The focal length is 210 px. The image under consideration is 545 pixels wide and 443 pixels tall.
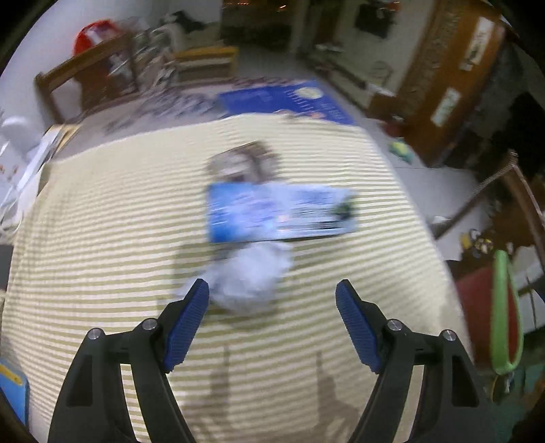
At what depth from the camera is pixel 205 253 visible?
206 mm

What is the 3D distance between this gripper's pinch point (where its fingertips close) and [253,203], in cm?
6.9

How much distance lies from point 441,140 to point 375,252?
2.248 meters

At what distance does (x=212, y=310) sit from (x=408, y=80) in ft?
8.901

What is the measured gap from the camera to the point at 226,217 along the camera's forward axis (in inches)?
6.37

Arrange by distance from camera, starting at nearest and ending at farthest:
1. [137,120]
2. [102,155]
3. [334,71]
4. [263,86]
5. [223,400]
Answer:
[223,400] < [102,155] < [137,120] < [263,86] < [334,71]

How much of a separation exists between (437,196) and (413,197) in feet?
1.415

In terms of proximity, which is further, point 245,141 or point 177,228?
point 245,141

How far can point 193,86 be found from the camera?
411mm

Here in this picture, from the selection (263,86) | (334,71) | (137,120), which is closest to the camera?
(137,120)

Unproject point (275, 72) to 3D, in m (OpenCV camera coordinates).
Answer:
(0.033, -2.251, 2.381)

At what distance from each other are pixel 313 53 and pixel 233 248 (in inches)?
152.82

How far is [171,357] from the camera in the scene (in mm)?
61

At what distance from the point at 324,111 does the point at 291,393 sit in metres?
0.467

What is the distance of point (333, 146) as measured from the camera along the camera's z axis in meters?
0.325

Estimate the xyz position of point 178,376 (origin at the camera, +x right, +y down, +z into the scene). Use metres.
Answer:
(-0.085, 0.133, 0.141)

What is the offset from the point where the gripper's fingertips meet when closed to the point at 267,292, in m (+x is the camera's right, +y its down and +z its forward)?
(-0.004, 0.013, 0.024)

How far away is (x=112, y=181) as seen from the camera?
23.2cm

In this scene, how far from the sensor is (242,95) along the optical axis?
0.371m

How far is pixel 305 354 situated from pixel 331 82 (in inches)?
128.13

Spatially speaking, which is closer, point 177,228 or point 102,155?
point 177,228

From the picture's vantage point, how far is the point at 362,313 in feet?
0.270

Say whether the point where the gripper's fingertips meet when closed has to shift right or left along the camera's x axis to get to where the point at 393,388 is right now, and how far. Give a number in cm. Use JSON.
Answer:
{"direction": "right", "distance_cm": 3.7}

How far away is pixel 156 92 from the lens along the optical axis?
0.386 meters

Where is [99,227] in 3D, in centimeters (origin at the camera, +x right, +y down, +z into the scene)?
(-21.6, -0.2, 19.7)

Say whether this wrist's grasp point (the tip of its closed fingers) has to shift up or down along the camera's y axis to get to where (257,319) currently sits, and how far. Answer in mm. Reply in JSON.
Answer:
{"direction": "down", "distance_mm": 48}

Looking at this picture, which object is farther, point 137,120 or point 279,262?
point 137,120
